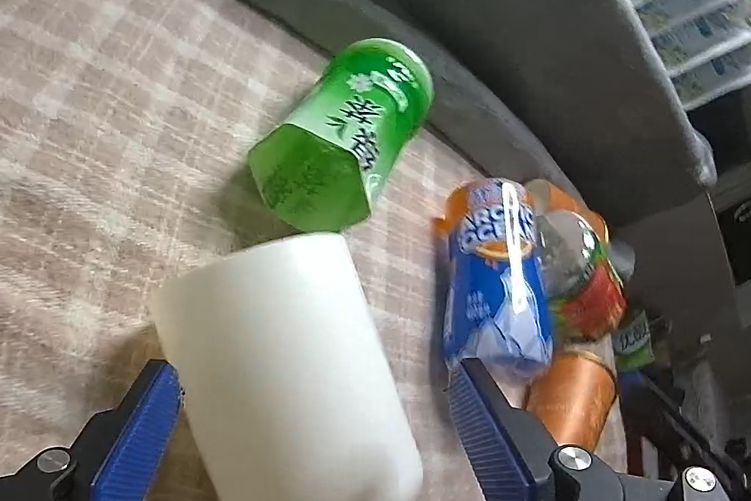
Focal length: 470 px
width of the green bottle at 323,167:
5.2 cm
